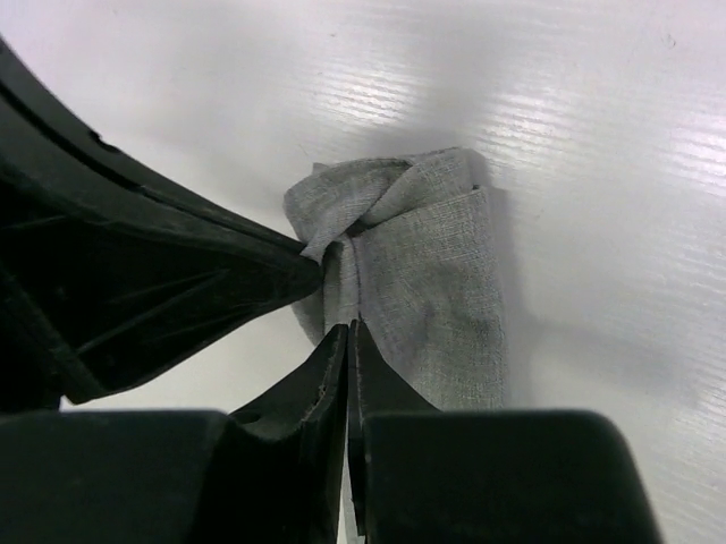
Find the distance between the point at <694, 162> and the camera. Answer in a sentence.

The point at <694, 162> sits 138 millimetres from the camera.

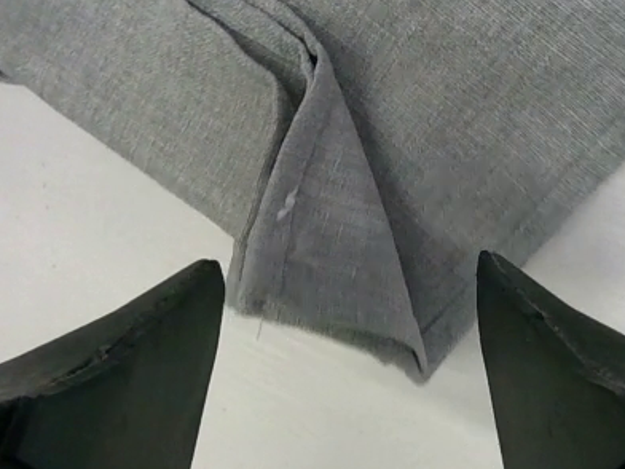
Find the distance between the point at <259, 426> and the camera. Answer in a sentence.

The point at <259, 426> sits 259 millimetres from the camera.

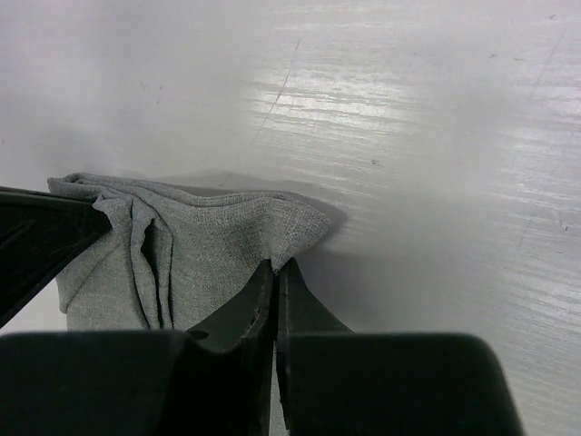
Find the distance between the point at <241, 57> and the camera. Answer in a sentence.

The point at <241, 57> sits 137 millimetres from the camera.

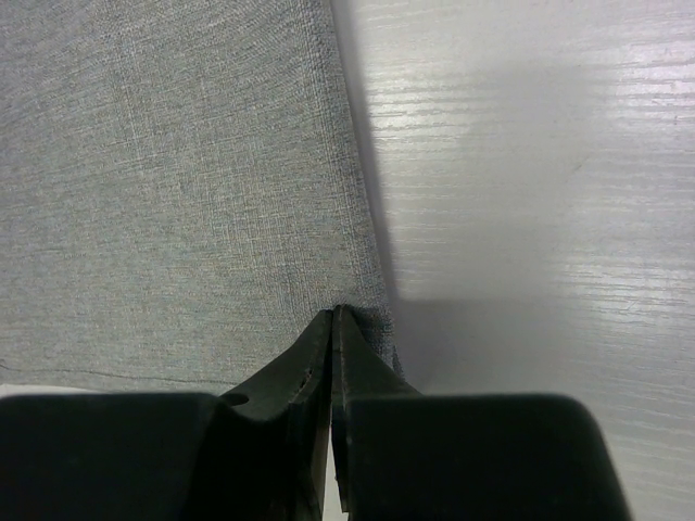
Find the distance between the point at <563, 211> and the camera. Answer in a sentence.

The point at <563, 211> sits 116 millimetres from the camera.

